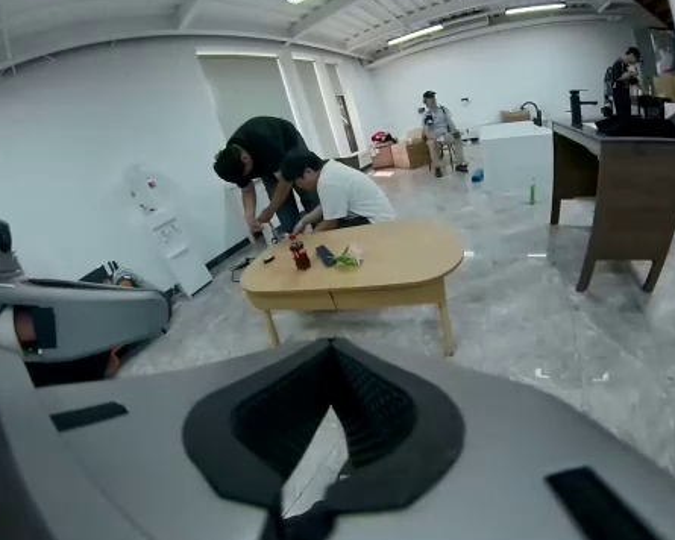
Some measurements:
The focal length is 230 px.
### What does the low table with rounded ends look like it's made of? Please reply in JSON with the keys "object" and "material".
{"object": "low table with rounded ends", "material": "light-coloured wood or wood veneer"}

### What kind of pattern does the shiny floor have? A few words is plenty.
Grey marble-like veining

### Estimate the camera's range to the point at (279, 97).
About 297 centimeters

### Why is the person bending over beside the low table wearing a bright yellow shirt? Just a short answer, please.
The shirt is black, not yellow.

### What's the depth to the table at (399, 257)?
About 84 centimeters

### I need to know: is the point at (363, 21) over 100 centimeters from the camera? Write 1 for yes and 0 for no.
1

